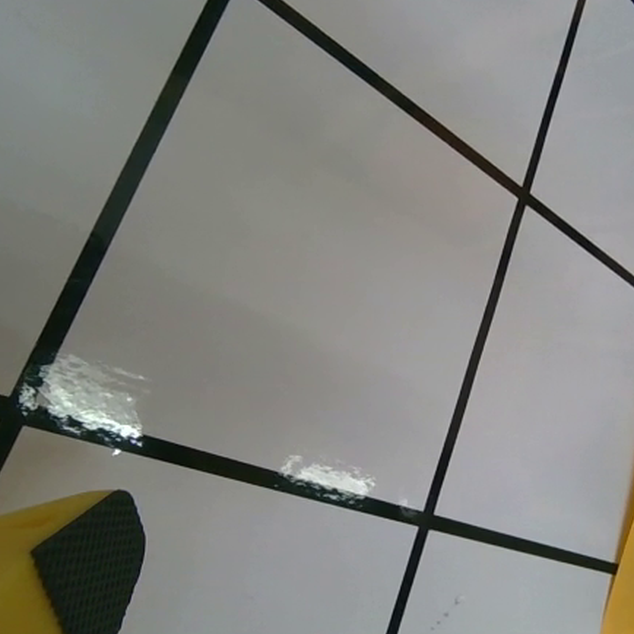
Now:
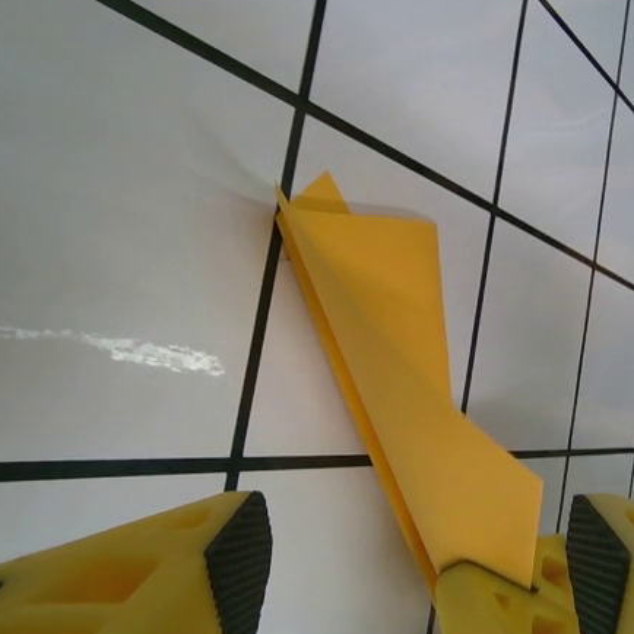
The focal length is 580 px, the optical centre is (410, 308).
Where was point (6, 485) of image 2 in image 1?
[535, 557]
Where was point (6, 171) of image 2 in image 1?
[561, 364]
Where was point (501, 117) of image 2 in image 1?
out of view
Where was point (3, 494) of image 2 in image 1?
[532, 563]
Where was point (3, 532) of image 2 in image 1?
[529, 588]
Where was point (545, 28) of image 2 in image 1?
out of view
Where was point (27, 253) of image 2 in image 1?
[561, 412]
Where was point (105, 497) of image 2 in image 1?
[569, 578]
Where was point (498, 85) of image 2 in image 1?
out of view
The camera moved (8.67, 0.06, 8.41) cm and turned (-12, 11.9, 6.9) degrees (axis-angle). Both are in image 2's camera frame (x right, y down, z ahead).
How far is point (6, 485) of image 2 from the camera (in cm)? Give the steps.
Match in image 1: (535, 557)
Lens distortion: small
Without the rotation = (535, 557) rotated by (12, -11.9, -6.9) degrees = (428, 411)
Shift in x = 428 - 6 = 422 px
Pixels from centre = 428 - 410 = 18 px
Depth = (focal length · move right - pixels from centre · move ahead) / shift = (580 · 8.67 - 18 · 8.41) / 422 = (5028.6 - 151.38) / 422 = 4877.22 / 422 = 11.6 cm
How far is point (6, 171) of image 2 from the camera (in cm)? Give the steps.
Match in image 1: (561, 364)
Lens distortion: small
Without the rotation = (561, 364) rotated by (12, -11.9, -6.9) degrees = (436, 231)
Shift in x = 436 - 6 = 430 px
Pixels from centre = 436 - 410 = 26 px
Depth = (focal length · move right - pixels from centre · move ahead) / shift = (580 · 8.67 - 26 · 8.41) / 430 = (5028.6 - 218.66) / 430 = 4809.94 / 430 = 11.2 cm
